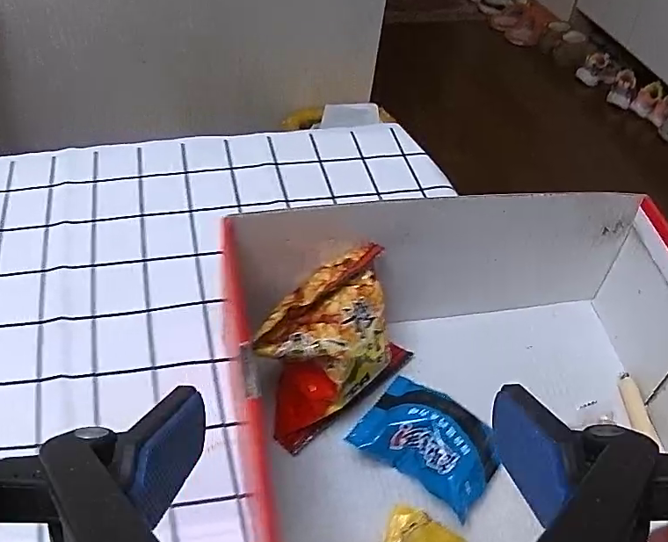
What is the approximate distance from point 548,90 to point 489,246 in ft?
6.084

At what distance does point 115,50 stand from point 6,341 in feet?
2.714

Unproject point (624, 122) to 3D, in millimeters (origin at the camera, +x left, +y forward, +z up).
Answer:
(-937, 1941, 474)

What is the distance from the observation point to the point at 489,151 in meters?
1.746

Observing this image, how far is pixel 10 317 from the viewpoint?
1.238 feet

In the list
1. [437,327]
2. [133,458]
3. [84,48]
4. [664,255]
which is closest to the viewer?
[133,458]

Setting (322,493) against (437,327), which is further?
(437,327)

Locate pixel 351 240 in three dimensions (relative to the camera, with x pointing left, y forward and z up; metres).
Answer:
(-0.009, 0.347, 0.016)

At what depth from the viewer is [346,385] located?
1.074ft

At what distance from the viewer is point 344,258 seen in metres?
0.350

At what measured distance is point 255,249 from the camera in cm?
33.5

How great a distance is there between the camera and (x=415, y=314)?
406mm

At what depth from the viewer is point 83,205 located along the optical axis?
0.451m

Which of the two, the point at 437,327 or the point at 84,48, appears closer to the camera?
the point at 437,327

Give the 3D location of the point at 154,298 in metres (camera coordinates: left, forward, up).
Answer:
(0.113, 0.403, -0.018)

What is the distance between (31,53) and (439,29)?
1.605m

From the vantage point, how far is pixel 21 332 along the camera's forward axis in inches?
14.61

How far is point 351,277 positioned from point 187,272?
5.21 inches

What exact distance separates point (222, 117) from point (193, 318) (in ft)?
2.949

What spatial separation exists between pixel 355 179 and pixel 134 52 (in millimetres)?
741

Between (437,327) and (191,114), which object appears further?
(191,114)

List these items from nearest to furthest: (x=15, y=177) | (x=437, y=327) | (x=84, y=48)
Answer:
(x=437, y=327) < (x=15, y=177) < (x=84, y=48)

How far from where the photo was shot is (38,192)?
0.454 meters
